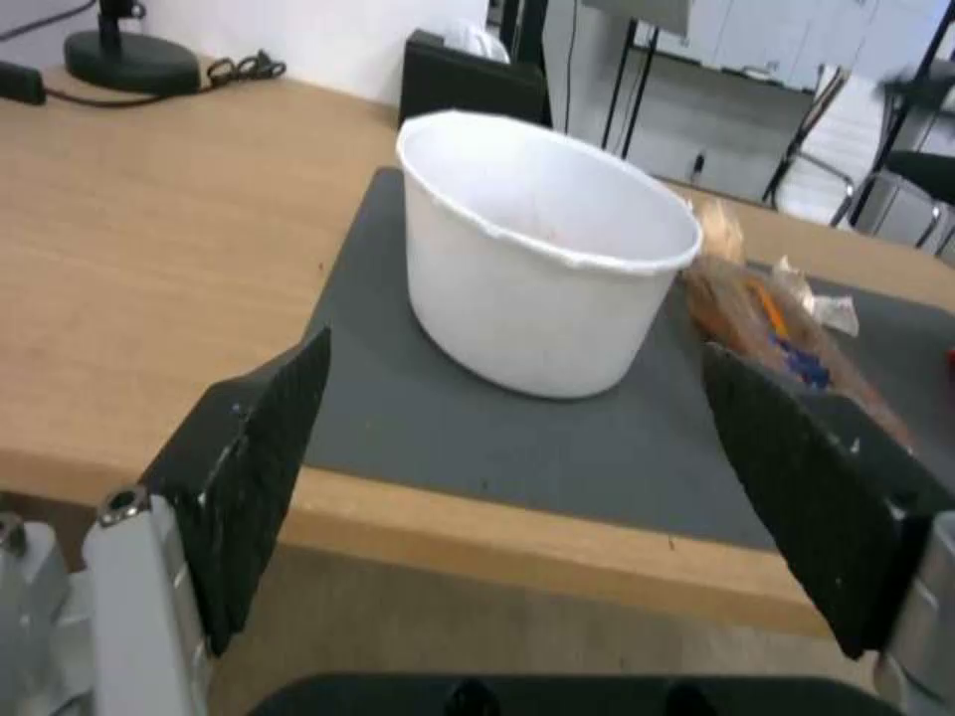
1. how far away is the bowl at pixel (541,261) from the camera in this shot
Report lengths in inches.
The depth is 10.8 inches.
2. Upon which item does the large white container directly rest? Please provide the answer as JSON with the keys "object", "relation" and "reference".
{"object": "white container", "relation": "on", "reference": "dark grey mat"}
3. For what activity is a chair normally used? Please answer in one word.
Sitting
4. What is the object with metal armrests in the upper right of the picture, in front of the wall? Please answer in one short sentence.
It is a white chair.
